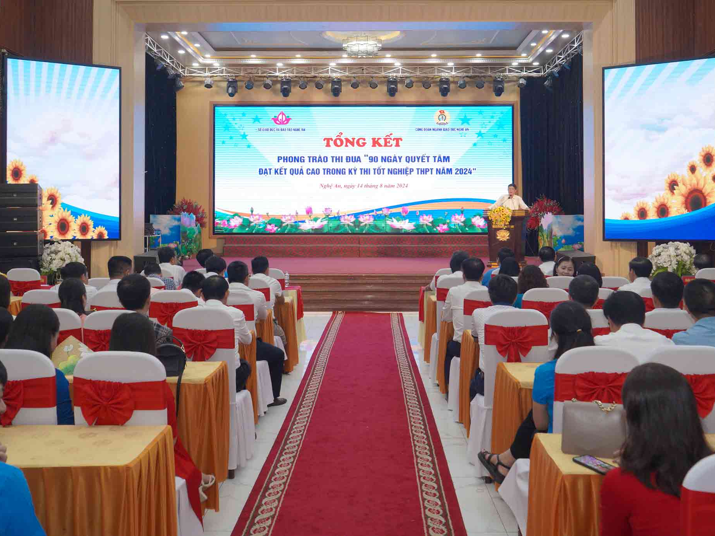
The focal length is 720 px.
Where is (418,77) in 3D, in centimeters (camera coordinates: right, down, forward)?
(132, -411, 1547)

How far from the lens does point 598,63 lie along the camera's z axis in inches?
400

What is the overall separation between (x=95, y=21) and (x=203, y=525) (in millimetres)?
8865

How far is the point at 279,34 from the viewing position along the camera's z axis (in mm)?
13766

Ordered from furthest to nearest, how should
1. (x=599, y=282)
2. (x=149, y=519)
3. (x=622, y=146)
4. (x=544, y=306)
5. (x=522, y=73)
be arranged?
(x=522, y=73)
(x=622, y=146)
(x=599, y=282)
(x=544, y=306)
(x=149, y=519)

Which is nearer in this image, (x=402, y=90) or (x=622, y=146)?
(x=622, y=146)

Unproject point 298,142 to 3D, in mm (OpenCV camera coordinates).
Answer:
(-1306, -2787, 16030)

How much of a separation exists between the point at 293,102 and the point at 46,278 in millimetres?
8584

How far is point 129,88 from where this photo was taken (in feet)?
34.1

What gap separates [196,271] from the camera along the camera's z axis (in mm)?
5160

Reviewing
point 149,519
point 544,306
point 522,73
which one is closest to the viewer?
point 149,519

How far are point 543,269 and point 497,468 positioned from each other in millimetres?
4242

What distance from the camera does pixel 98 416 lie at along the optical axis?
8.12ft

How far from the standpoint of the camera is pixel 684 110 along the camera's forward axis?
9.32m

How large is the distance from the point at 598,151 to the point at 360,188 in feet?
22.4

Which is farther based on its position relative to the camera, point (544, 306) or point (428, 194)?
point (428, 194)

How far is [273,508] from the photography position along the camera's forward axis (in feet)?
10.8

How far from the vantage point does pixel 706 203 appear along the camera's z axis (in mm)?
9283

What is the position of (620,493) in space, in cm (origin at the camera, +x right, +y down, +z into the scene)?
(60, 51, 163)

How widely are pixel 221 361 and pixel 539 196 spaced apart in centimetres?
1288

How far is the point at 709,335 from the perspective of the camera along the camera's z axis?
10.3ft

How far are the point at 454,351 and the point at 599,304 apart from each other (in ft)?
3.41

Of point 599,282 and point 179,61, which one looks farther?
point 179,61
